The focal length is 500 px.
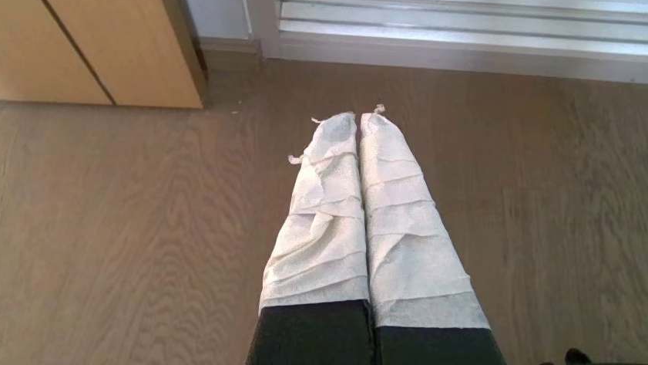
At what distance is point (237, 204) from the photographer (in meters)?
0.805

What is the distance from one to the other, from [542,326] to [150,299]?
1.873 feet

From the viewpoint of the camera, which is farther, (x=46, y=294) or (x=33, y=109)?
(x=33, y=109)

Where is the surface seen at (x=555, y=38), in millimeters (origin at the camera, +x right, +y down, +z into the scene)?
(398, -249, 866)

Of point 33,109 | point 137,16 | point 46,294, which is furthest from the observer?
point 33,109

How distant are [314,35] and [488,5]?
1.051 feet

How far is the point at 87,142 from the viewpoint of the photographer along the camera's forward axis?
33.10 inches

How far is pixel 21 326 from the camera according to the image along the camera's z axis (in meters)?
0.722

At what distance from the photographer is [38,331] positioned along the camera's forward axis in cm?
72.0

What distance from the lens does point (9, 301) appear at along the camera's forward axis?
73.5 centimetres

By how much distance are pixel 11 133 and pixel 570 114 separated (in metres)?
0.976

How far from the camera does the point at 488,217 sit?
0.811 m

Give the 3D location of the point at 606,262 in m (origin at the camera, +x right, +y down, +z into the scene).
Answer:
(0.428, 0.121, 0.788)

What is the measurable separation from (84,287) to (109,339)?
0.090m

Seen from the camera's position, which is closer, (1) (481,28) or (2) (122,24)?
(2) (122,24)

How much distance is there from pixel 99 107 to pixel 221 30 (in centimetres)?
25.8

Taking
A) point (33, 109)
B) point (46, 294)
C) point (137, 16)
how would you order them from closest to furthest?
point (137, 16)
point (46, 294)
point (33, 109)

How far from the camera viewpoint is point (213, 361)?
2.332ft

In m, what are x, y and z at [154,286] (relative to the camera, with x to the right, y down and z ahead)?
(-0.253, 0.154, 0.749)

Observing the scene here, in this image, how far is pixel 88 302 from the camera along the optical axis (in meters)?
0.736

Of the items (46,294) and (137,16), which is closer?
(137,16)

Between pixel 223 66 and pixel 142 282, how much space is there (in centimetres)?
39.9

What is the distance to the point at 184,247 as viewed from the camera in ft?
2.540
